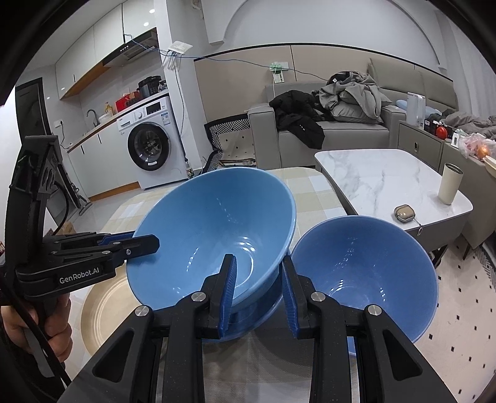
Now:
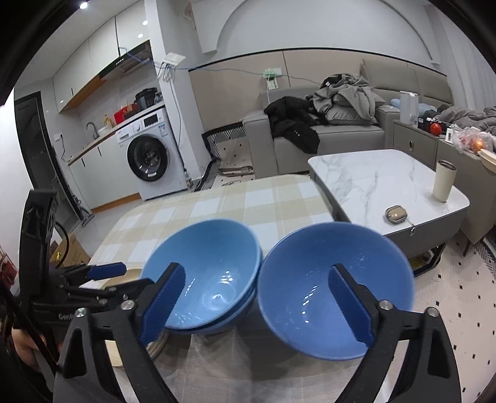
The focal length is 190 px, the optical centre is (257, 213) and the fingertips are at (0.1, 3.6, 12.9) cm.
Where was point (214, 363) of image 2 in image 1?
[228, 367]
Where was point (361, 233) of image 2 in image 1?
[387, 228]
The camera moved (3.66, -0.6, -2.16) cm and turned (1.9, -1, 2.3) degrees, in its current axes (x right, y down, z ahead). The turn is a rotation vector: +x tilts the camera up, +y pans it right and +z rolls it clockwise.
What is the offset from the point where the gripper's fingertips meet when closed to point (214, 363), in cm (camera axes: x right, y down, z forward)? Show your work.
In image 1: (228, 367)
Lens distortion: too large to triangulate
Depth: about 21.0 cm
Right of the camera: about -6.2 cm
Down from the camera: about 22.0 cm
Offset = (right, down, depth) - fingertips = (-6.2, 22.0, 21.0) - (0.1, 3.6, 12.9) = (-6.3, 18.4, 8.1) cm
If I closed now, would that point be between the fingertips? no
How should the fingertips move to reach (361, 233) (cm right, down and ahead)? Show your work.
In image 1: (387, 228)
Lens distortion: too large to triangulate
Depth: about 23.8 cm
Right of the camera: about 14.8 cm
Down from the camera: about 2.8 cm
Offset = (right, down, depth) - fingertips = (14.8, 2.8, 23.8) - (0.1, 3.6, 12.9) = (14.7, -0.8, 10.9) cm
If I closed now, would that point be between the fingertips? no
